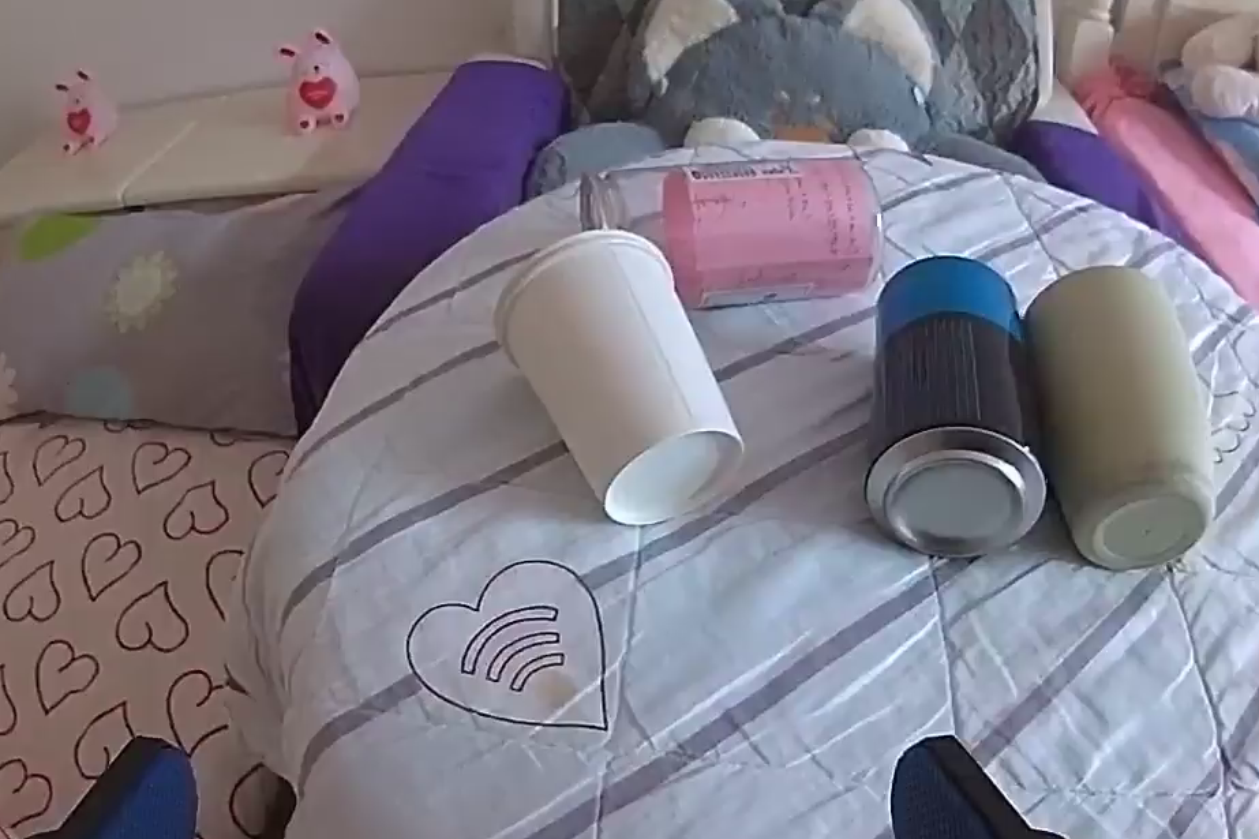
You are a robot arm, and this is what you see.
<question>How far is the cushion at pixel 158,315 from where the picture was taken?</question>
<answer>The z-distance from the camera to the cushion at pixel 158,315 is 0.977 m.</answer>
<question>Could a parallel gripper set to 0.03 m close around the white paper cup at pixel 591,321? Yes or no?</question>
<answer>No</answer>
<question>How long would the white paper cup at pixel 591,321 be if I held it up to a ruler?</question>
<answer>The longest measurement of the white paper cup at pixel 591,321 is around 0.107 m.</answer>
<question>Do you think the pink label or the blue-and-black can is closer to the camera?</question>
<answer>Between the pink label and the blue-and-black can, the one that comes first in depth is the blue-and-black can.</answer>
